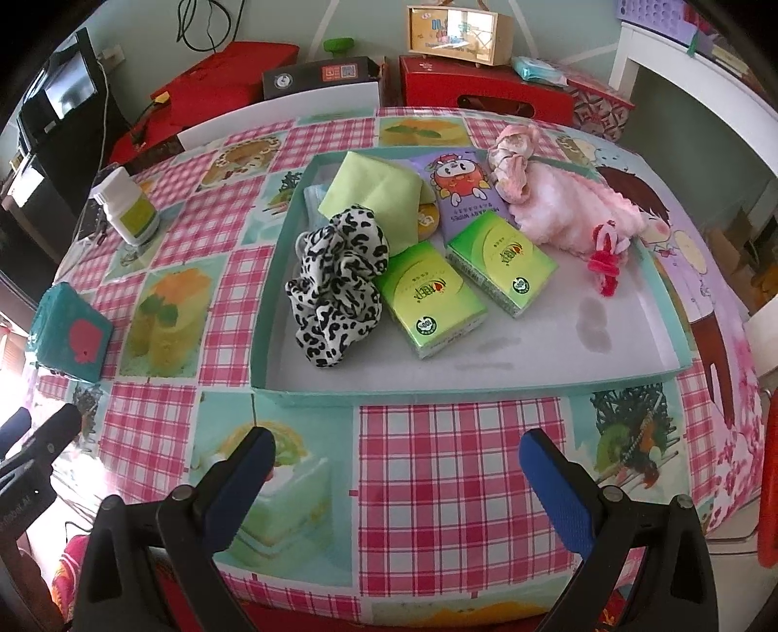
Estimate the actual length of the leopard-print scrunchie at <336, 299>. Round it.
Looks like 0.09 metres.
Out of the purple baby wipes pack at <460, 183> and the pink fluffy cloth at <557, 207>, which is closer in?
It's the pink fluffy cloth.
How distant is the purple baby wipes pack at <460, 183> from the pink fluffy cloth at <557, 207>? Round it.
Somewhere around 0.08 metres.
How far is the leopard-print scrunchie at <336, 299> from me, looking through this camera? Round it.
Depth: 0.16 metres.
